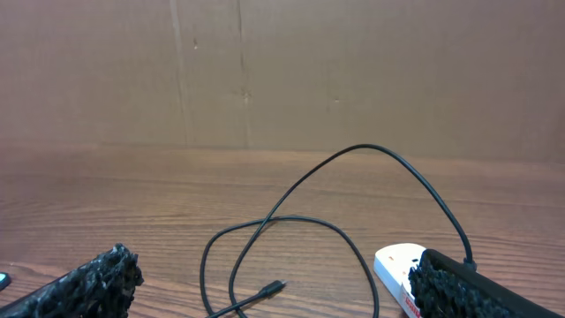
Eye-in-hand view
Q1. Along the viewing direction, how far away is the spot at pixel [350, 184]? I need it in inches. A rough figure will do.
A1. Roughly 20 in from the viewpoint.

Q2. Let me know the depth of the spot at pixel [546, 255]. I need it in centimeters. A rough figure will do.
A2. Looks like 34 cm.

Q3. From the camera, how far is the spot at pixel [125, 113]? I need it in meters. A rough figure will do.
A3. It's about 0.67 m away.

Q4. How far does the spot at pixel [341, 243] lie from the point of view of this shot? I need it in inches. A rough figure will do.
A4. That's 15 in.

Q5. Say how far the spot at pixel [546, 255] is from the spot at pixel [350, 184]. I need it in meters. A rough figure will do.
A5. About 0.26 m.

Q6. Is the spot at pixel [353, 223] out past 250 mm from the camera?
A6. yep

